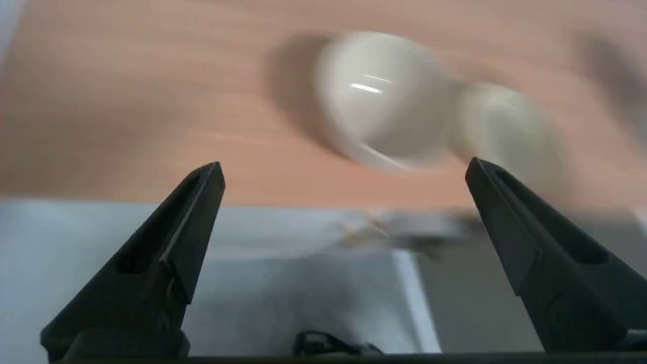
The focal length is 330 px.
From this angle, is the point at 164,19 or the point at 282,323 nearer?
the point at 164,19

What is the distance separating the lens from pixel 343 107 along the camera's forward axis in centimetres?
32.6

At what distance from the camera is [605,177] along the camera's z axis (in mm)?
448

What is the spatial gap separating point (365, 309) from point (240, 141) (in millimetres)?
944

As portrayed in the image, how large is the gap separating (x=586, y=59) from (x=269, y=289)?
3.038 ft

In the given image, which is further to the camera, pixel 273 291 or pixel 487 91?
pixel 273 291

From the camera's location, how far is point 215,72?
0.291 m

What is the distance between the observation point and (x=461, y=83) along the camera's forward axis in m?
0.406

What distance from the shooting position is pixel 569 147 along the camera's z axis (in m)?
0.443

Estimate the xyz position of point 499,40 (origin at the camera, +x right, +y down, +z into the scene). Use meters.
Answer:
(0.257, -0.210, 0.475)

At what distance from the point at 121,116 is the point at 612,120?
66.1cm

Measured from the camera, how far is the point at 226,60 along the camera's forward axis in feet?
0.983

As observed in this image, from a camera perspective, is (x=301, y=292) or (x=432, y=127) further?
(x=301, y=292)

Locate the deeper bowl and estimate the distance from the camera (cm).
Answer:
(379,96), 35.0 cm

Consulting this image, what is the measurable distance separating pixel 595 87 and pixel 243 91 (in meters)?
0.572

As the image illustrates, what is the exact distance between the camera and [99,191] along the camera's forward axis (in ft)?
0.743

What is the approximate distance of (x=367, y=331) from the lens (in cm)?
106.7

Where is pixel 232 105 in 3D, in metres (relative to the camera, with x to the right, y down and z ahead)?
(-0.078, -0.070, 0.285)
